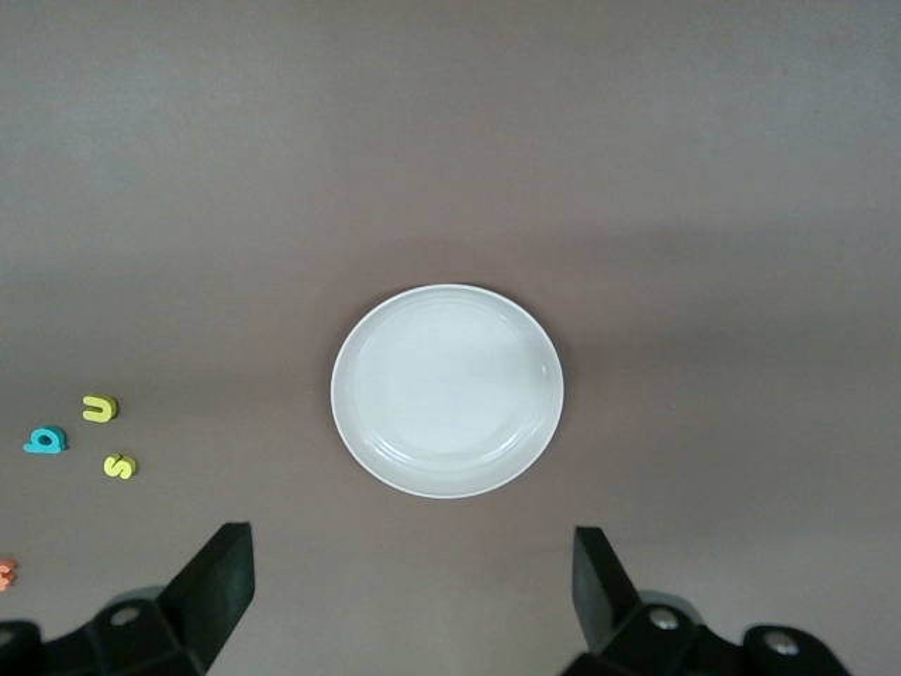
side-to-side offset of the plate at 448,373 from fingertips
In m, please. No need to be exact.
0.01 m right
